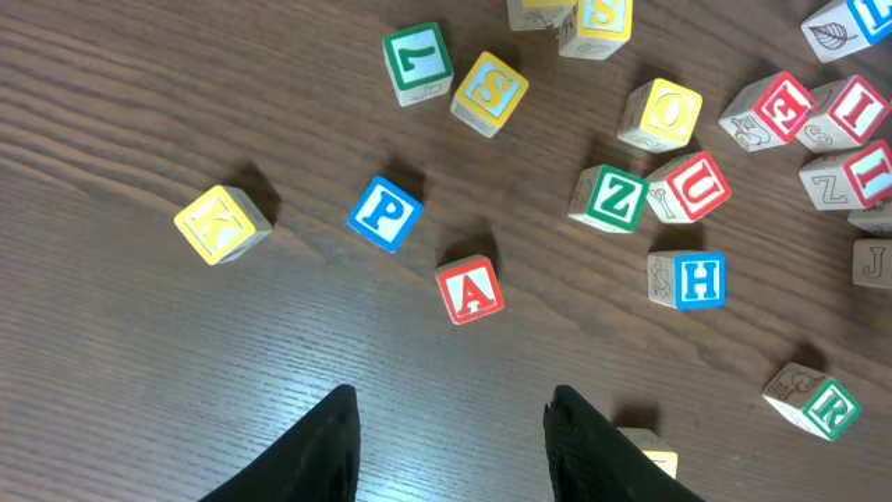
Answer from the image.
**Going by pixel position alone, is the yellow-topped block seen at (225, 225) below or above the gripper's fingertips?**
above

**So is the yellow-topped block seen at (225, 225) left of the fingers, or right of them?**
left

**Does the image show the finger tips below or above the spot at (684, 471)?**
above

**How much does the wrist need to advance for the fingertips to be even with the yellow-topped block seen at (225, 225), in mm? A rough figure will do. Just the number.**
140

